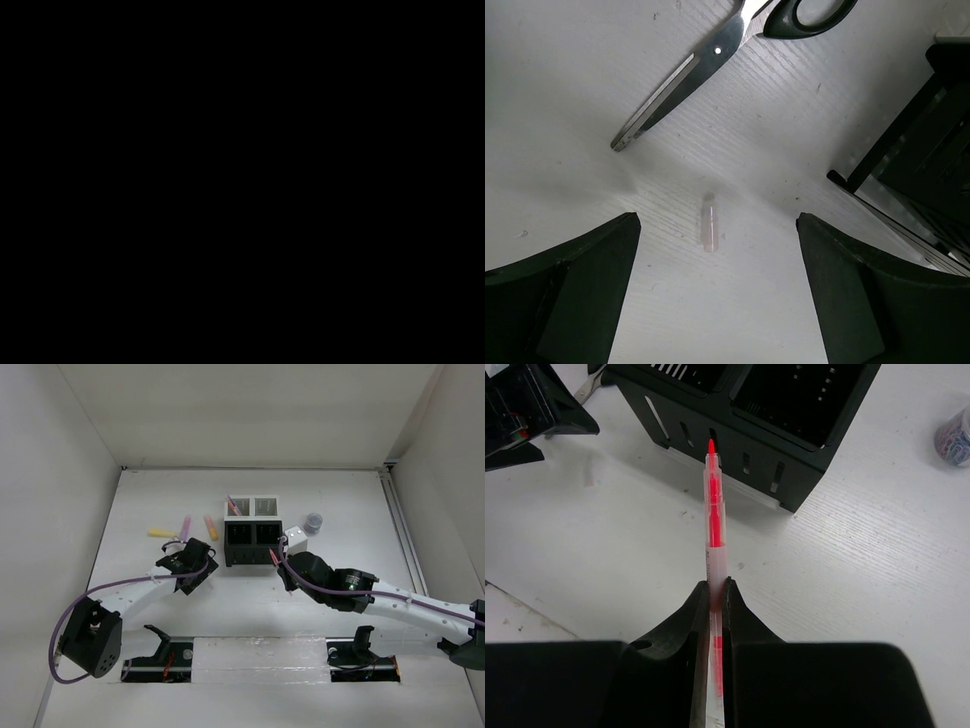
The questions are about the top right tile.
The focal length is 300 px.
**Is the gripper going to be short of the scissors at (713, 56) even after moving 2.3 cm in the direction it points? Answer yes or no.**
Yes

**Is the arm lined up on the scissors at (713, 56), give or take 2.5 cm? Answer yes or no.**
No

